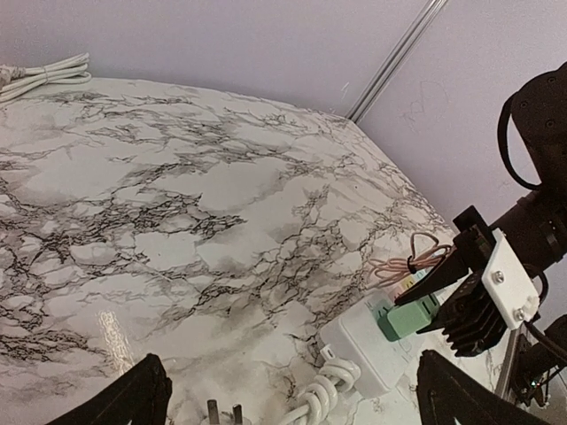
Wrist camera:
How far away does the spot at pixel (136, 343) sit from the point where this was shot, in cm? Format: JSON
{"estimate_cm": 18.1}
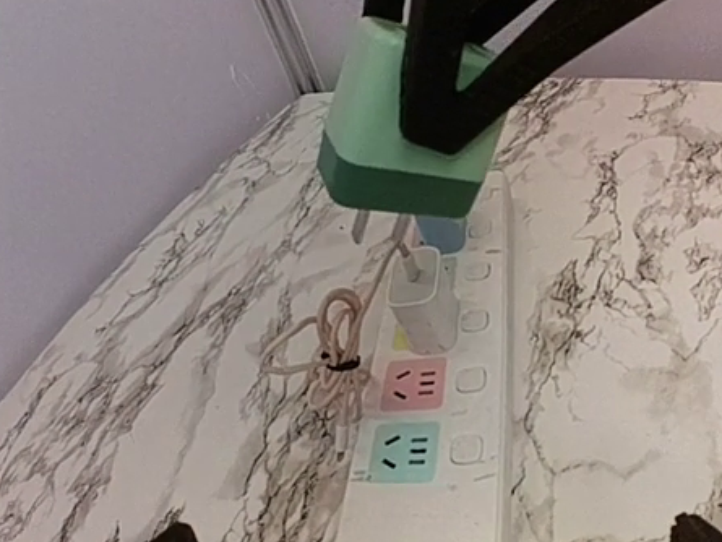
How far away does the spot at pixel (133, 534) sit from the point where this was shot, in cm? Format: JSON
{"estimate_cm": 31.3}
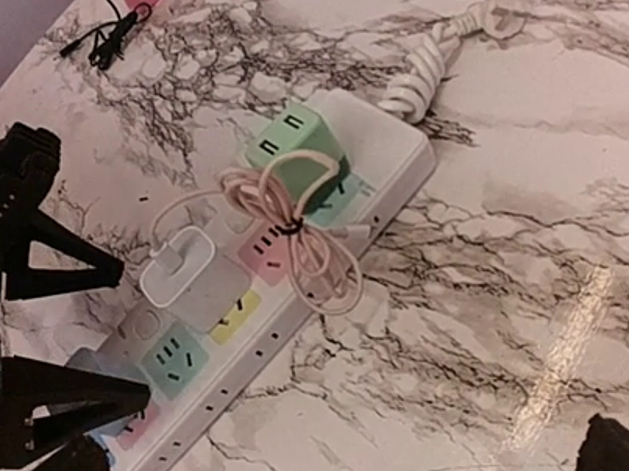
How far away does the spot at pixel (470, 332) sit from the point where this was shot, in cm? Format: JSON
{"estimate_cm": 26.8}
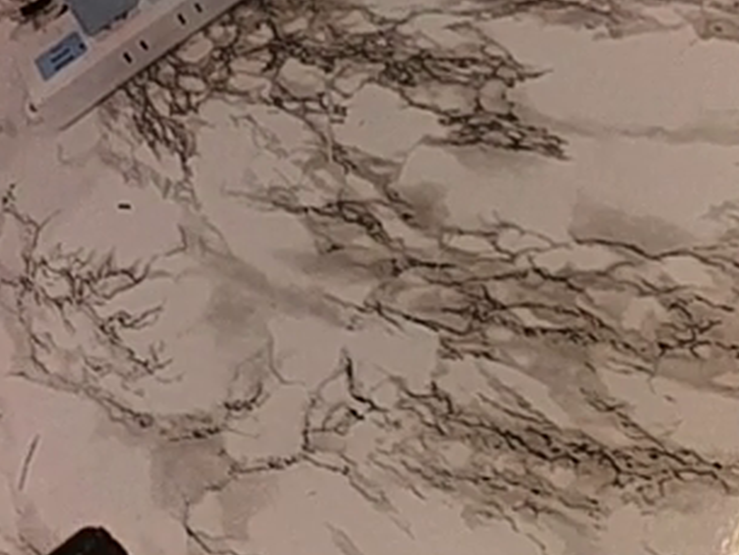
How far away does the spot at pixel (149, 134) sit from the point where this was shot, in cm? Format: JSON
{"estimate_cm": 47.8}
